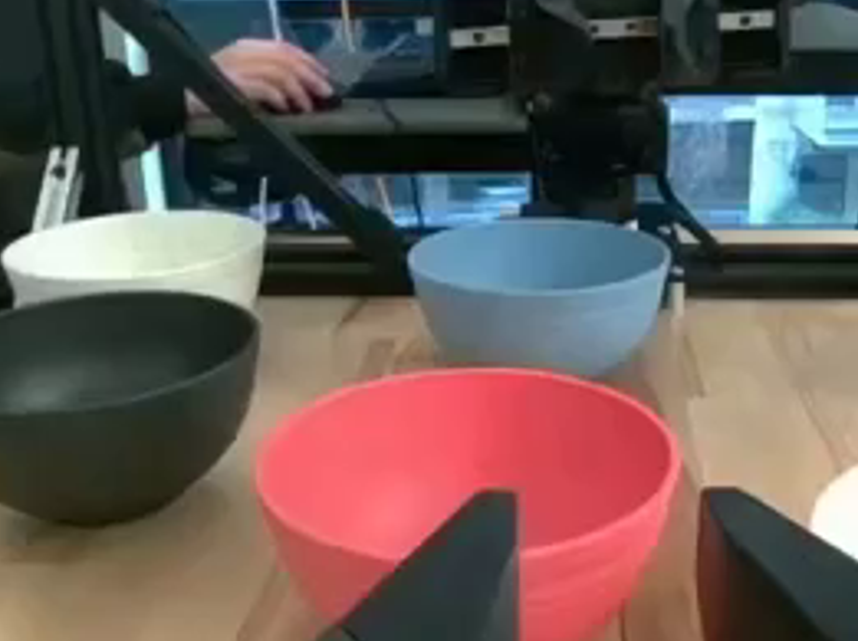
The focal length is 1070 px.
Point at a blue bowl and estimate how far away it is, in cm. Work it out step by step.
Pixel: (560, 320)
Edges: (419, 299), (659, 299)
Span in pixels = 659 - 419 = 240 px
True span ≈ 13.2 cm
Depth = focal length × true span / span in pixels = 1070 × 13.2 / 240 = 58.9 cm
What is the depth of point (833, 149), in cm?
315.8
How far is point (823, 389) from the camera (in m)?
0.612
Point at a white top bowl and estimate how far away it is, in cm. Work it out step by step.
Pixel: (57, 251)
Edges: (4, 256), (261, 260)
Span in pixels = √((261 - 4)² + (260 - 256)²) = 257 px
True span ≈ 15.5 cm
Depth = focal length × true span / span in pixels = 1070 × 15.5 / 257 = 64.5 cm
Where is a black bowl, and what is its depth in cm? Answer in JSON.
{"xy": [50, 376], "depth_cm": 52.3}
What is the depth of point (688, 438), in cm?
55.5
